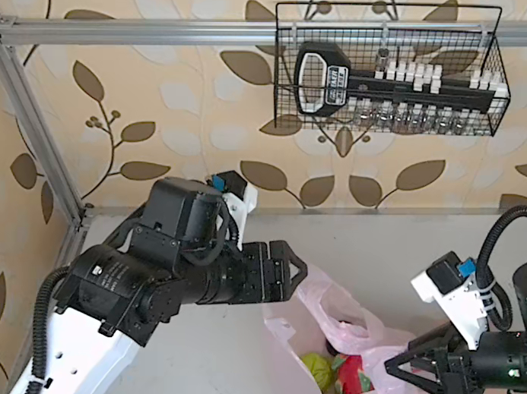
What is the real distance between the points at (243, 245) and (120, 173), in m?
0.70
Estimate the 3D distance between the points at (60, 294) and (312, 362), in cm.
53.2
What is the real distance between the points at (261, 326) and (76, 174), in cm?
72.1
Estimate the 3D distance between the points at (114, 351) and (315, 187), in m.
0.84
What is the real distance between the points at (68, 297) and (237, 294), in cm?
19.0
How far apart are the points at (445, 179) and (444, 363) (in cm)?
71.8
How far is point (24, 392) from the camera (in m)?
0.42
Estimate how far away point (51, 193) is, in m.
1.19
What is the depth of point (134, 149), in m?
1.14
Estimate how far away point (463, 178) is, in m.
1.20
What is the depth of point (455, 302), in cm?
55.0
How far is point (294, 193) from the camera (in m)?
1.23
